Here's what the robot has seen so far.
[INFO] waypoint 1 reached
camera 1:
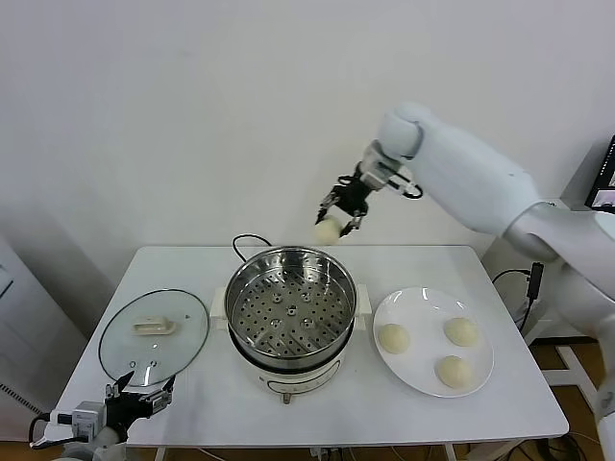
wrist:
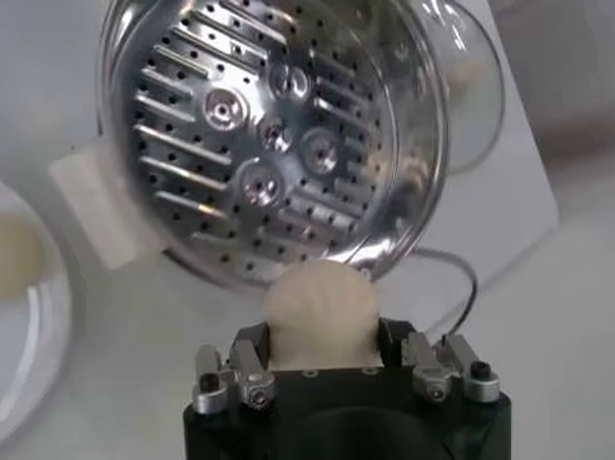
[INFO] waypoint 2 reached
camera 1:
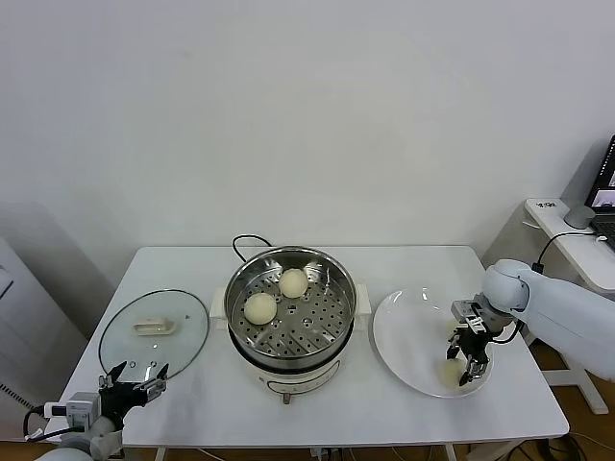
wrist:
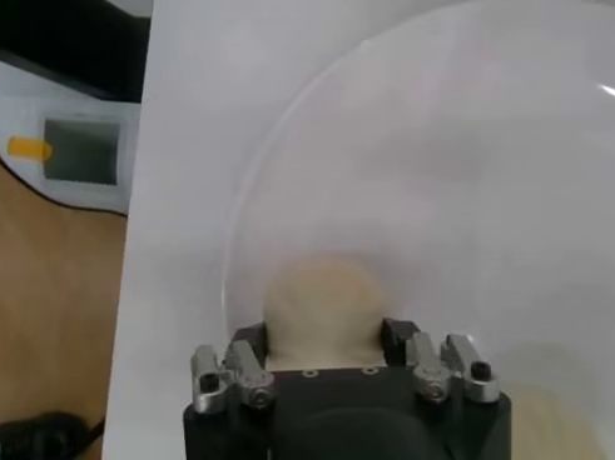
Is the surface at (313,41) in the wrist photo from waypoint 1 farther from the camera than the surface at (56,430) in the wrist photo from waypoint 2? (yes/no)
no
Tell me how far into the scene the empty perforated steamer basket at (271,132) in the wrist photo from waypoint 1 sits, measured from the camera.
38.6 cm
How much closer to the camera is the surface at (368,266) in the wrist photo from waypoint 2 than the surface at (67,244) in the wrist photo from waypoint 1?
19.7 cm
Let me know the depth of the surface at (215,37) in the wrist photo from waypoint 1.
36.3 cm
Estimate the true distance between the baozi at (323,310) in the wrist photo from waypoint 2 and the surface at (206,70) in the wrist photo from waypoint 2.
16.5 cm
